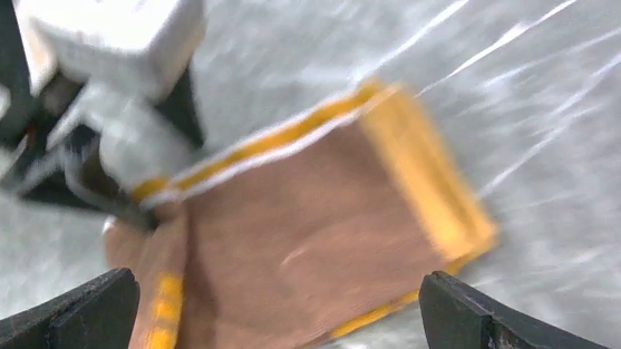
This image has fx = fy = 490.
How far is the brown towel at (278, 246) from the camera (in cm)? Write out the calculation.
True size ≈ 13.4 cm
Opposite edges: (234, 146), (322, 343)
Apparent size = √((322 − 234)² + (343 − 146)²) = 216 px
Depth = focal length × true size ÷ apparent size = 490 × 13.4 ÷ 216 = 30.4 cm
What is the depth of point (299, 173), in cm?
28.9
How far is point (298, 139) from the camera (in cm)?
30.0
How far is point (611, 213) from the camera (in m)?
0.274
